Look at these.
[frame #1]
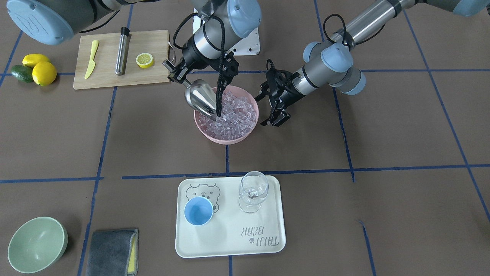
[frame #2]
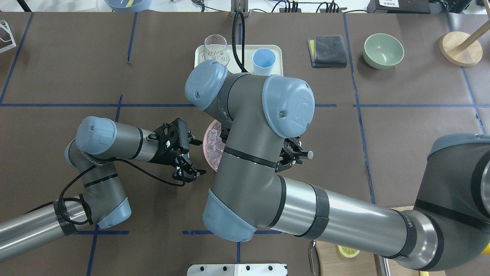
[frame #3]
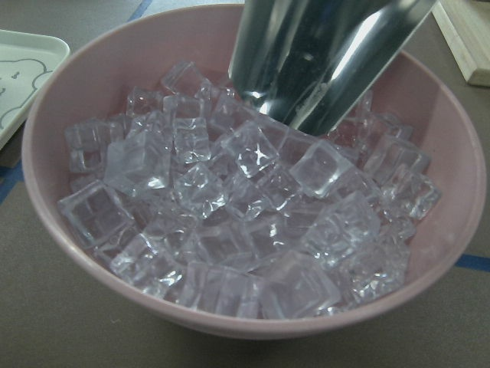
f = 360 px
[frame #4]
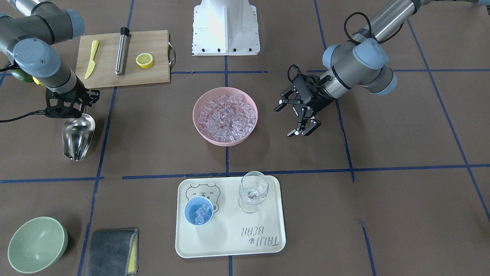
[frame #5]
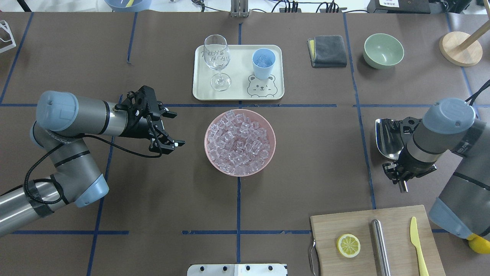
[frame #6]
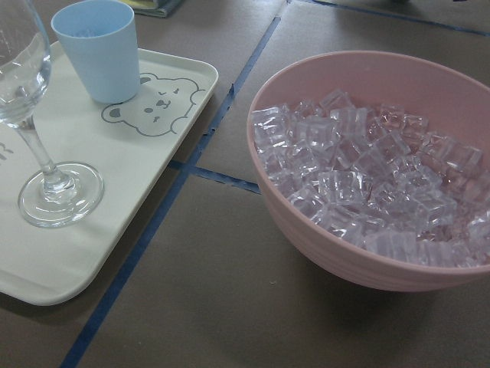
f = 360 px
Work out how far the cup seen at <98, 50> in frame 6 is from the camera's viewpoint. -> around 13.1 inches
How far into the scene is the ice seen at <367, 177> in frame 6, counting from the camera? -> around 11.1 inches
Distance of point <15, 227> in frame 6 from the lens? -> around 11.4 inches
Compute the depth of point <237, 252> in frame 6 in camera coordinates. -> around 11.1 inches
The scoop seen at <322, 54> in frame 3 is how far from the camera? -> around 7.5 inches
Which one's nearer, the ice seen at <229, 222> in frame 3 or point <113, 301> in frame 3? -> the ice seen at <229, 222> in frame 3
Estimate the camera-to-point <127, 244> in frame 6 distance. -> around 11.2 inches
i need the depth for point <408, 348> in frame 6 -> around 9.4 inches
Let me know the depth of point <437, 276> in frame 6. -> around 6.9 inches
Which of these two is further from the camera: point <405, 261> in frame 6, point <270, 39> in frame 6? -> point <270, 39> in frame 6
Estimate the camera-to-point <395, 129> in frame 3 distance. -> around 8.2 inches
